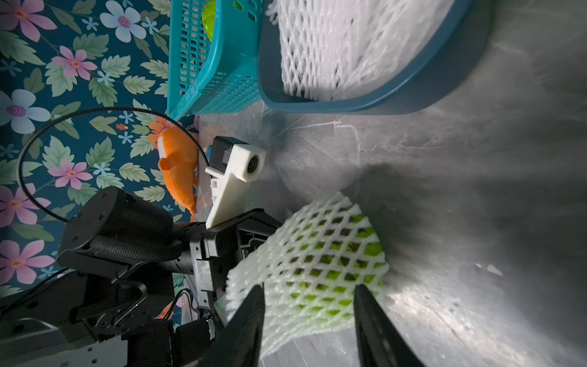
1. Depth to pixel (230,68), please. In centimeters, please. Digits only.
18.8
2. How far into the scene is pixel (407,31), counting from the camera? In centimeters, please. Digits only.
10.3
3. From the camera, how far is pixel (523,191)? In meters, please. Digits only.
0.104
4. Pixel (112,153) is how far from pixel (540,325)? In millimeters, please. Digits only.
788
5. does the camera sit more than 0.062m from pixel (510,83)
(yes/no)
Yes.
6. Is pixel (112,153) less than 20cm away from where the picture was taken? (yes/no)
No.
